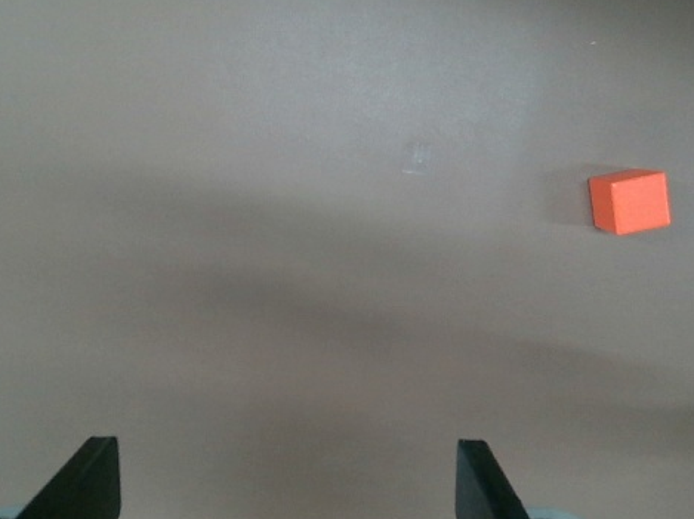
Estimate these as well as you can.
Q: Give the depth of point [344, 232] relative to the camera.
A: 56.5 cm.
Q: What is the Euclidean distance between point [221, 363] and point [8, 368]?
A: 22.8 cm.
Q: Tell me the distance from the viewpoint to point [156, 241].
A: 56.5 cm.
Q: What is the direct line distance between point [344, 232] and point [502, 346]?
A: 20.0 cm.
